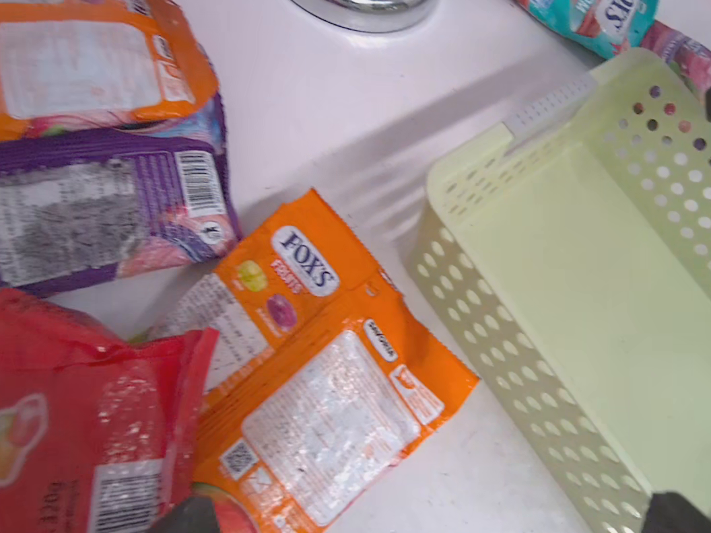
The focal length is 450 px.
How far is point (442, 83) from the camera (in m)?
0.351
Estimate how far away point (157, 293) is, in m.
0.239
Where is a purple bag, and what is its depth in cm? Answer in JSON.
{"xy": [72, 210], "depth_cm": 21.6}
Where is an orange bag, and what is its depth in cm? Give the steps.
Pixel: (337, 381)
Edges: (172, 315), (350, 503)
Span in pixels = √((350 - 172)² + (503 - 315)²) = 259 px
Actual span ≈ 11.8 cm
Depth = focal length × actual span / span in pixels = 450 × 11.8 / 259 = 20.5 cm
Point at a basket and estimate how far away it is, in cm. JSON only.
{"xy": [687, 359], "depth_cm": 30.9}
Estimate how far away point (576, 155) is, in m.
0.354
